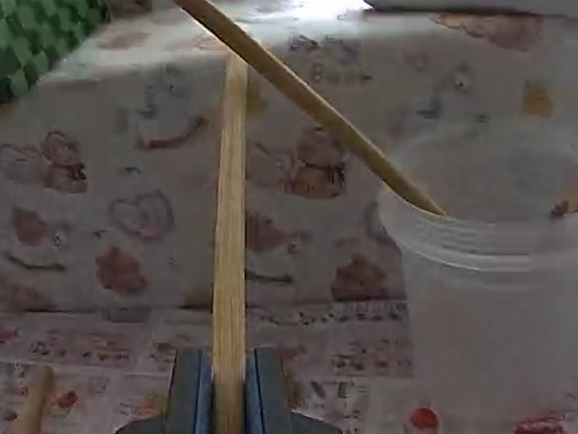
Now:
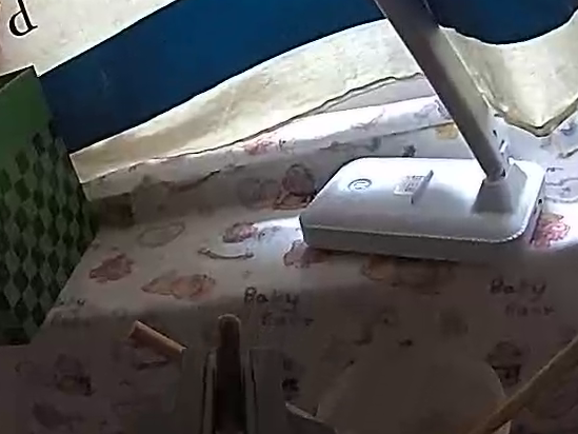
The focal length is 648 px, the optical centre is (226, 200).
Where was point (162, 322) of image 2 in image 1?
[183, 79]
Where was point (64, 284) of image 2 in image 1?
[65, 54]
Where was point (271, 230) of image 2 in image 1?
[316, 0]
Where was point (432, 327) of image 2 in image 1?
[513, 99]
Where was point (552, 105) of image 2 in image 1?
out of view
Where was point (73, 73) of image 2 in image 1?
out of view
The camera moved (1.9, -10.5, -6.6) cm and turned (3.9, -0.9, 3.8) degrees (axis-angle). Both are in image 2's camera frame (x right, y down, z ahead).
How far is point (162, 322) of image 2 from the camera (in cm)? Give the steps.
Same point in image 1: (183, 79)
Lens distortion: small
With the camera's turn undone = (183, 79) rotated by (-3.9, 0.9, -3.8) degrees = (187, 127)
Shift in y = 127 - 322 = -195 px
Pixels from centre = 127 - 200 = -73 px
Depth = (focal length * move down - pixels from centre * move ahead) / shift = (648 * (-10.5) - (-73) * (-6.6)) / (-195) = (-6804 - 481.8) / (-195) = -7285.8 / (-195) = 37.4 cm
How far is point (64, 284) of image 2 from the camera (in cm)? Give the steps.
Same point in image 1: (65, 54)
Lens distortion: too large to triangulate
Depth by eye ~ 41.5 cm
